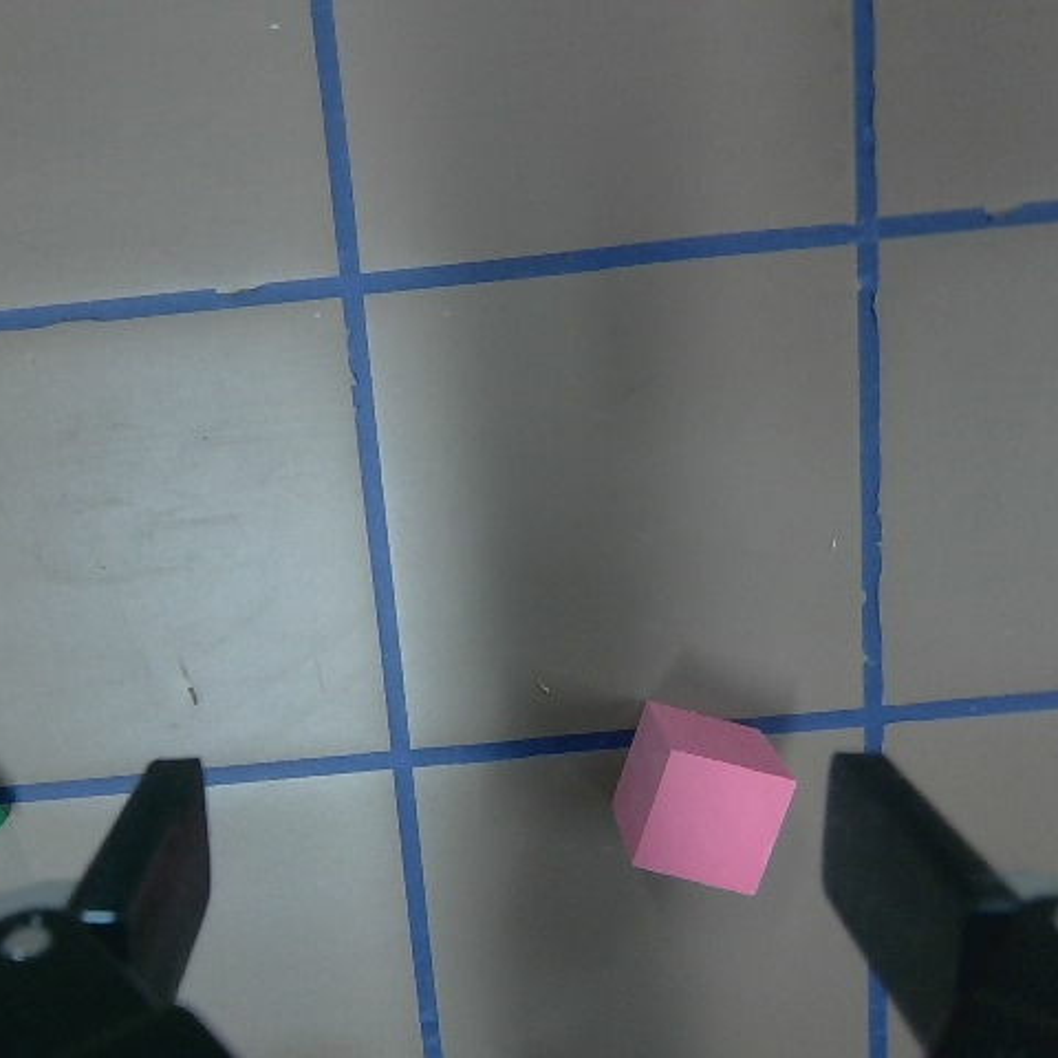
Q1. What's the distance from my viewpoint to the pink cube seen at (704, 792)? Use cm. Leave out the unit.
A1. 45.6

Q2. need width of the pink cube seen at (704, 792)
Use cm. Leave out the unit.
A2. 7.6

